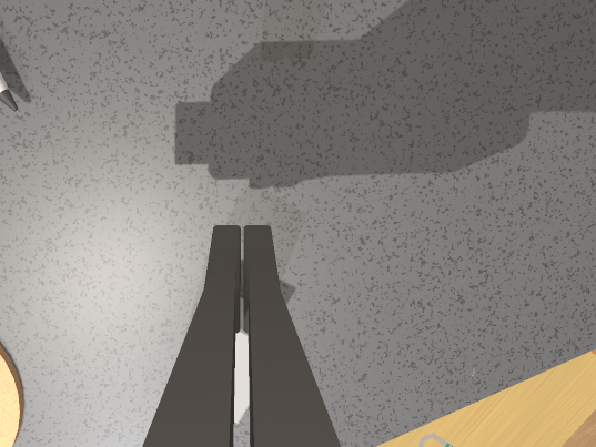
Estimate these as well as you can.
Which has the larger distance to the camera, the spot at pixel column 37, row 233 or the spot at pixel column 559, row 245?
The spot at pixel column 559, row 245.

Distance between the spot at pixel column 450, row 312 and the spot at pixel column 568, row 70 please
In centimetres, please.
11.9cm.

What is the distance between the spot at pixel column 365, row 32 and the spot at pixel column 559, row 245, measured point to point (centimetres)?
13.5cm.

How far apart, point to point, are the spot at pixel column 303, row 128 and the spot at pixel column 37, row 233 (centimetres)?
12.5cm.

